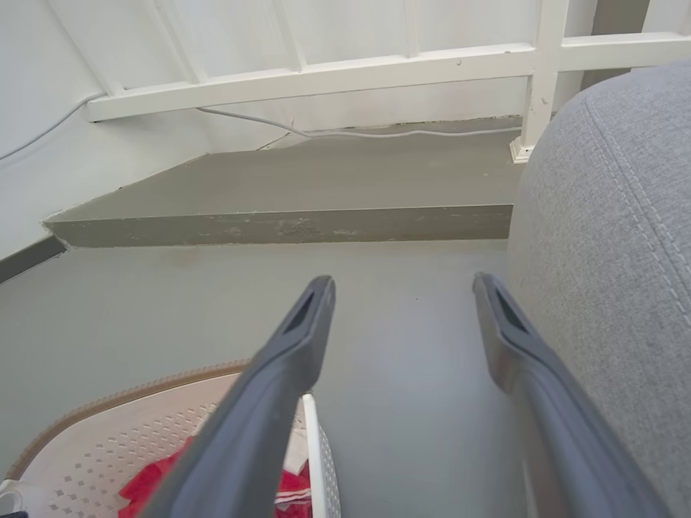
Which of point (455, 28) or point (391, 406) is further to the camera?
point (455, 28)

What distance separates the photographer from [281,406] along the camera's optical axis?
0.241ft

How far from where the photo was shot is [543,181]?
0.234 metres

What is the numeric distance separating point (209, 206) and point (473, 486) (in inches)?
24.98

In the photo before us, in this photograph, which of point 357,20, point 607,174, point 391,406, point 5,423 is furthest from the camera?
point 357,20

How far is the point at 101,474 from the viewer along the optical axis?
1.173 ft

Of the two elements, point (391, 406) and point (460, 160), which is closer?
point (391, 406)

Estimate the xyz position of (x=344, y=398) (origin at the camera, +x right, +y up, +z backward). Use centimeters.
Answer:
(0.0, -17.6, -44.6)

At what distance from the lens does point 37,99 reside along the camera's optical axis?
2.285ft

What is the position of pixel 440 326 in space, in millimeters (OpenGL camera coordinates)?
(133, -96, -482)

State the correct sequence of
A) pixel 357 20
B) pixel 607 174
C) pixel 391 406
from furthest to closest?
pixel 357 20 > pixel 391 406 > pixel 607 174

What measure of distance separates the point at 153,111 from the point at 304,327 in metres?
0.773

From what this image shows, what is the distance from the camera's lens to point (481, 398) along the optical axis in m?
0.399

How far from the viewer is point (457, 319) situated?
48.3cm

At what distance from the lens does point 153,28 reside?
0.721 m

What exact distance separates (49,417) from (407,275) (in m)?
0.562

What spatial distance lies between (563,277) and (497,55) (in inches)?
18.03

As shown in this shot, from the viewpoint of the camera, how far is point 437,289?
530 mm

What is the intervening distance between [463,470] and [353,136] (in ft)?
2.238

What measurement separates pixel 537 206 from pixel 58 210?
952mm

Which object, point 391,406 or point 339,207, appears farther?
point 339,207

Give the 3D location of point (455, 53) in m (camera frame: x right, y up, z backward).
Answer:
(0.170, 0.319, -0.520)

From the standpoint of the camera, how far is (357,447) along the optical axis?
400mm
